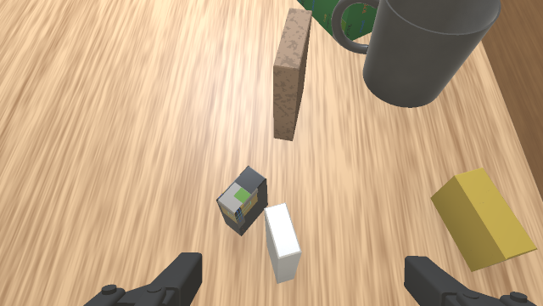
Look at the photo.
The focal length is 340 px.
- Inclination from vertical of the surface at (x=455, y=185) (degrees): 1 deg
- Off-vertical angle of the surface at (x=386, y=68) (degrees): 3 deg
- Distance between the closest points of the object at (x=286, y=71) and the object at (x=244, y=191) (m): 0.060 m
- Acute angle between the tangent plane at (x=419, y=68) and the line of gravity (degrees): 3 deg
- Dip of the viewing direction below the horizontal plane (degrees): 61 deg
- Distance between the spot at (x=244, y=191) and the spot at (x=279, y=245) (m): 0.063 m
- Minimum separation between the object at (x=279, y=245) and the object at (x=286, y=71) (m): 0.097 m
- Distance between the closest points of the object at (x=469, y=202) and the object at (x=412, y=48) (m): 0.091 m
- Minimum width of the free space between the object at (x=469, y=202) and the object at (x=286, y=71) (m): 0.132 m
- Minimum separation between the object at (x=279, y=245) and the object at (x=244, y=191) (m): 0.022 m
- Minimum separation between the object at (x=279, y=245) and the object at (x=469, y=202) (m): 0.135 m
